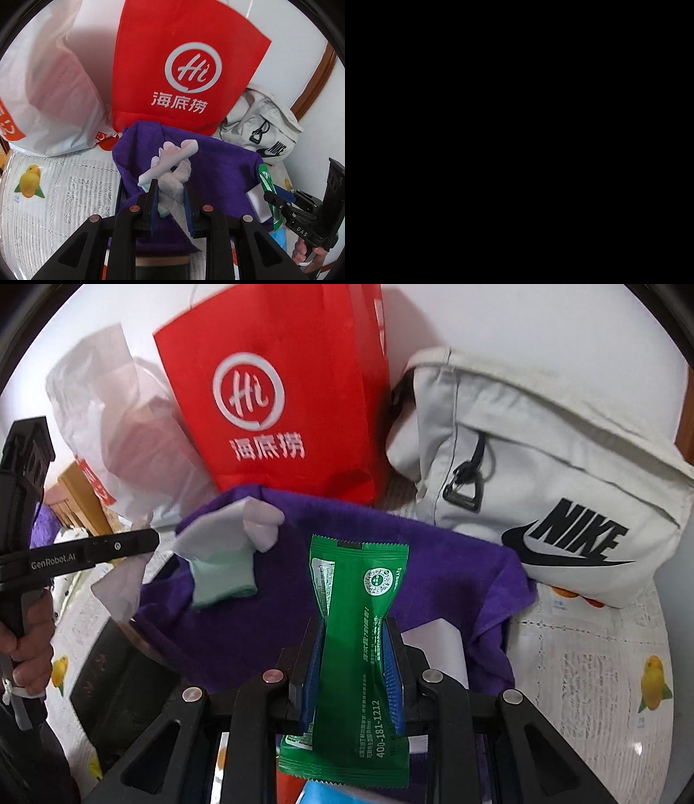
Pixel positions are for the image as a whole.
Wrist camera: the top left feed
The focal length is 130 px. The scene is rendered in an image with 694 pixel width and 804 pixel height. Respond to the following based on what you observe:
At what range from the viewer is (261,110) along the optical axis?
23.9 centimetres

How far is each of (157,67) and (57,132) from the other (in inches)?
6.47

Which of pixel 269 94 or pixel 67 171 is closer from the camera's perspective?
pixel 67 171

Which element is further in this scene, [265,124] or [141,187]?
[265,124]

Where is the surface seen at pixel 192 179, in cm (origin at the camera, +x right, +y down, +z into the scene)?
(3.9, 5.5, 23.7)

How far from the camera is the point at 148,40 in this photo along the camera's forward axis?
12.1cm

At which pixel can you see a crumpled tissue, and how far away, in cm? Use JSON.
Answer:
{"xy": [176, 183], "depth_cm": 11.1}

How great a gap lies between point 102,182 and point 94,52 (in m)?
0.247

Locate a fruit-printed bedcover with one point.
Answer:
[54,193]

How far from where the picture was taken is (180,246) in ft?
0.450

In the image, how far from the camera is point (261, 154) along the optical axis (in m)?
0.306

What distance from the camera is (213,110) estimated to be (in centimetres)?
23.6

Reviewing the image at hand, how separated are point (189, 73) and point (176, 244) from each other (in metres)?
0.237

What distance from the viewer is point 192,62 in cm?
15.3

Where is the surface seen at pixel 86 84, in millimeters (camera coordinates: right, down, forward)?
(-121, -94, 146)

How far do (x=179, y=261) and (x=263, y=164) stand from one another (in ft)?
0.686

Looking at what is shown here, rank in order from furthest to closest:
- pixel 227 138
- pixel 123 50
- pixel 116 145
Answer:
pixel 227 138 > pixel 116 145 > pixel 123 50

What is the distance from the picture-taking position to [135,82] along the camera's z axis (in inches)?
6.78

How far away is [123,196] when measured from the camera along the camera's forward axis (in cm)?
16.3
